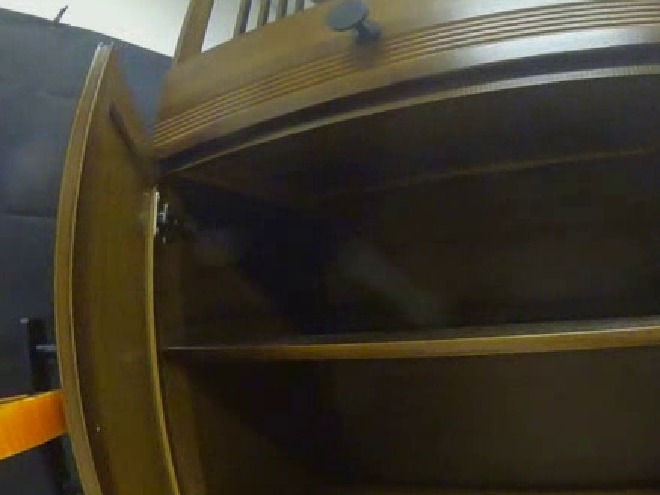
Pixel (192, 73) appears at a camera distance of 401 mm.
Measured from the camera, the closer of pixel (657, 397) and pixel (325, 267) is pixel (657, 397).
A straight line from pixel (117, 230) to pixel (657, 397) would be 539 mm long.
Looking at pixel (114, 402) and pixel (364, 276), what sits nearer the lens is pixel (114, 402).
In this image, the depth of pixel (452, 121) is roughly 330 mm.
